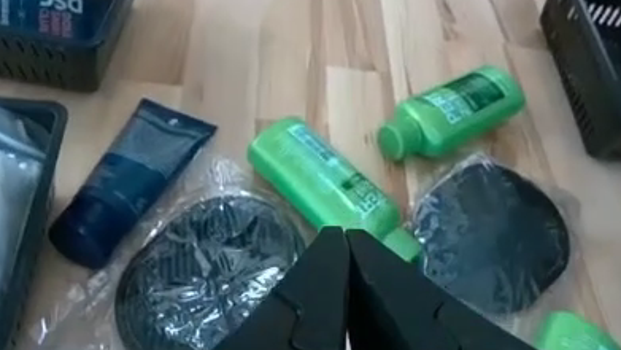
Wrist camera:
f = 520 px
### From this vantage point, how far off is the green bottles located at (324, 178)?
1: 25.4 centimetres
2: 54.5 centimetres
1

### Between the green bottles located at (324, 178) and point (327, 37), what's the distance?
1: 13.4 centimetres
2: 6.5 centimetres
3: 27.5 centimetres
1

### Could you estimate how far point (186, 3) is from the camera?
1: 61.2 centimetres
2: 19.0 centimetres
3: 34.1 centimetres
3

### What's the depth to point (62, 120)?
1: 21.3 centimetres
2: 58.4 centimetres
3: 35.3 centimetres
1

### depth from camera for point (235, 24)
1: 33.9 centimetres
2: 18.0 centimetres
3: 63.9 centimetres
1

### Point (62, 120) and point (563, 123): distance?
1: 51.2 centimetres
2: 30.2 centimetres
2

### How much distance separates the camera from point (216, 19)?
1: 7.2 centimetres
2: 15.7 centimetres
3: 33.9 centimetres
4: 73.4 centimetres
3

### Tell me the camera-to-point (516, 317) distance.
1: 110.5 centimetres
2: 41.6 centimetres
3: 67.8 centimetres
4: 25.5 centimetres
4

